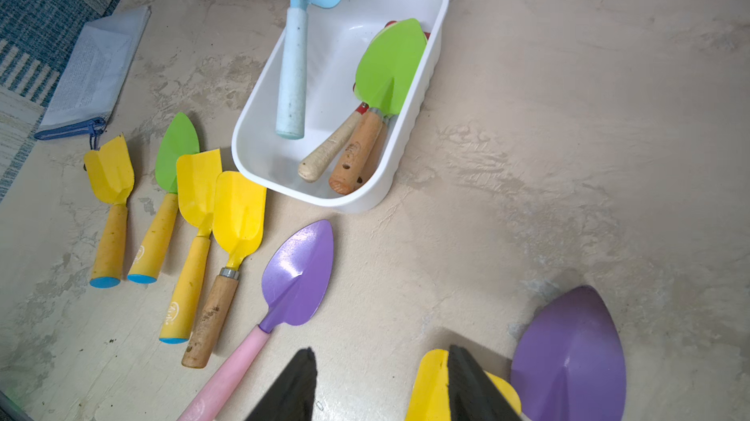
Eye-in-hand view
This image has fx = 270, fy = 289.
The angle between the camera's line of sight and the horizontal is 67°.
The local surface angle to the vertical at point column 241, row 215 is 78°.
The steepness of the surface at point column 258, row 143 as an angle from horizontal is 66°.
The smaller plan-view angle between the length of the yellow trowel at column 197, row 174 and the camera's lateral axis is 86°.
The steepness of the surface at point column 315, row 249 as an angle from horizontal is 16°.
